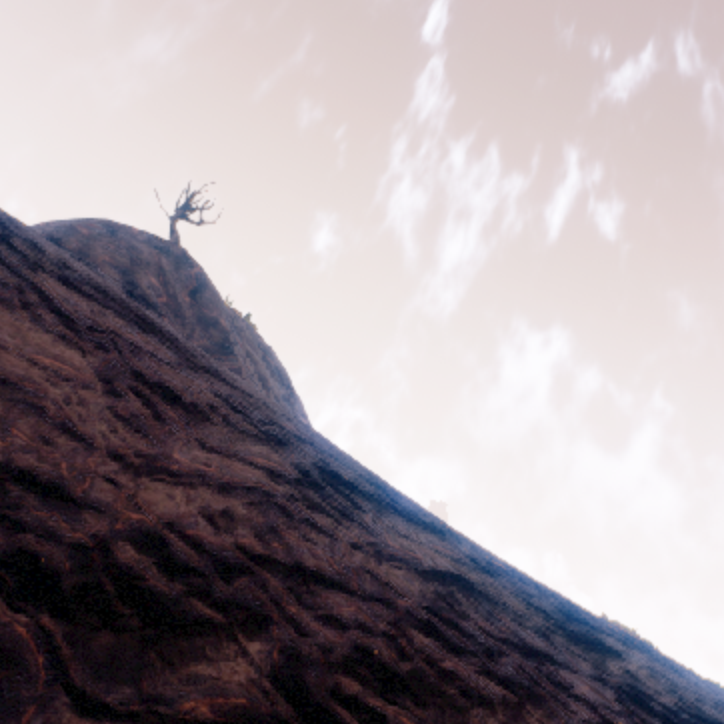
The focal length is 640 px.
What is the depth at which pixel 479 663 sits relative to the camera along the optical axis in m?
6.52

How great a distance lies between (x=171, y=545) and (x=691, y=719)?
22.1 feet

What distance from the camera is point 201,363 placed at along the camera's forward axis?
39.0 feet

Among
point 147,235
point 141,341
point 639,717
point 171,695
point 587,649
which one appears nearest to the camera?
point 171,695

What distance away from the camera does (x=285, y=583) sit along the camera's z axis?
6.30 meters

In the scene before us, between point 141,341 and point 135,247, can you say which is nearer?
point 141,341

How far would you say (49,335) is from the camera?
8.89 meters

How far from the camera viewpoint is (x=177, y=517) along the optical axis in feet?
21.5

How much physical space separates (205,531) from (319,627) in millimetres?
1589

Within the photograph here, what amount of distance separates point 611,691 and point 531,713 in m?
1.90

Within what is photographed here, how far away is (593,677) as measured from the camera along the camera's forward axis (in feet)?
24.7

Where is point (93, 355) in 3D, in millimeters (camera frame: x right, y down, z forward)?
(-3840, -63, 9120)

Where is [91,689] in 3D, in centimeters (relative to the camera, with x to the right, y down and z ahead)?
(-180, 218, 410)

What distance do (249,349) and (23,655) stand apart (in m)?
24.1

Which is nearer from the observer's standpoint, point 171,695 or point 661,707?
point 171,695

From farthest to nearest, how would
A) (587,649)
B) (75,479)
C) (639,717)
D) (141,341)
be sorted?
(141,341) → (587,649) → (639,717) → (75,479)

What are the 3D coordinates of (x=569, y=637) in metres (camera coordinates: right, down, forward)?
(2.82, 3.78, 8.53)

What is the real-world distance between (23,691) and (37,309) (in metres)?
6.74

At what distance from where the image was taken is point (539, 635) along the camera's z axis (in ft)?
26.2

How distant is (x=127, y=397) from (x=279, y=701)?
196 inches

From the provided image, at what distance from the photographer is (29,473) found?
6.01 metres

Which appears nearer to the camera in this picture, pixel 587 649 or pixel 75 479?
pixel 75 479

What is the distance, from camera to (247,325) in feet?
99.7
